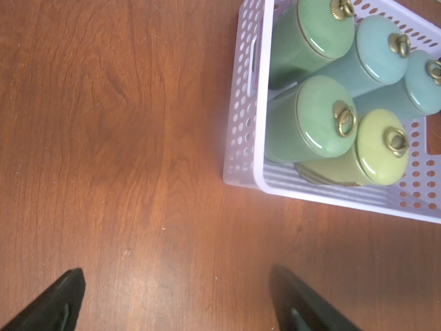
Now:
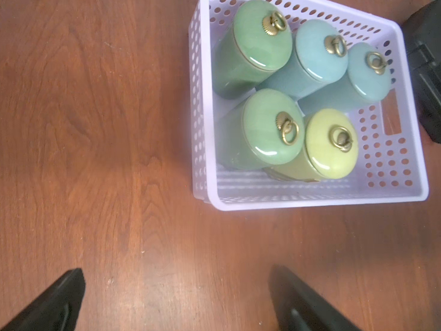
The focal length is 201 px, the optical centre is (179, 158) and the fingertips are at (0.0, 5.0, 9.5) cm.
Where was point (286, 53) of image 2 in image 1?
[347, 43]
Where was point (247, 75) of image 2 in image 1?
[302, 61]
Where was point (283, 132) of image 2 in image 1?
[340, 121]
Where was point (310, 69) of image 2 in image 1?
[368, 66]
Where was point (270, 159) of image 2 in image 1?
[320, 149]
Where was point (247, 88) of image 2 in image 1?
[293, 80]
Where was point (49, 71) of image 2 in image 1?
[94, 22]
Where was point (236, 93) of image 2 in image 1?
[279, 83]
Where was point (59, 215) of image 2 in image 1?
[84, 172]
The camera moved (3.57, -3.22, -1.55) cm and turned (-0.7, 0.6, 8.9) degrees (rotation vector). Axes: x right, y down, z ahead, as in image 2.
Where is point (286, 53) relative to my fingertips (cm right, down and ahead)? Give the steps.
Same point in image 1: (347, 43)
Lens distortion: small
Corrected for the turn = (347, 43) rotated by (0.7, -0.6, -8.9) degrees = (325, 16)
Shift in x = 325 - 286 = 39 px
Pixels from centre = 325 - 179 = 146 px
Depth = (focal length * move right - pixels from centre * move ahead) / shift = (201 * 3.57 - 146 * (-1.55)) / 39 = (717.57 - (-226.3)) / 39 = 943.87 / 39 = 24.2 cm
Right of the camera ≈ 12.9 cm
Down from the camera ≈ -11.8 cm
From the fingertips = (right, down, depth) - fingertips = (12.9, -11.8, 24.2) - (0.0, 5.0, 9.5) = (12.9, -16.8, 14.7) cm
If I closed now, would that point be between the fingertips? no
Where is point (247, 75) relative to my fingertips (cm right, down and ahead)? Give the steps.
Same point in image 1: (302, 61)
Lens distortion: small
Corrected for the turn = (302, 61) rotated by (0.7, -0.6, -8.9) degrees = (283, 41)
Shift in x = 283 - 247 = 36 px
Pixels from centre = 283 - 179 = 104 px
Depth = (focal length * move right - pixels from centre * move ahead) / shift = (201 * 3.57 - 104 * (-1.55)) / 36 = (717.57 - (-161.2)) / 36 = 878.77 / 36 = 24.4 cm
Right of the camera ≈ 8.4 cm
Down from the camera ≈ -9.4 cm
From the fingertips = (right, down, depth) - fingertips = (8.4, -9.4, 24.4) - (0.0, 5.0, 9.5) = (8.4, -14.4, 14.9) cm
If I closed now, would that point be between the fingertips? no
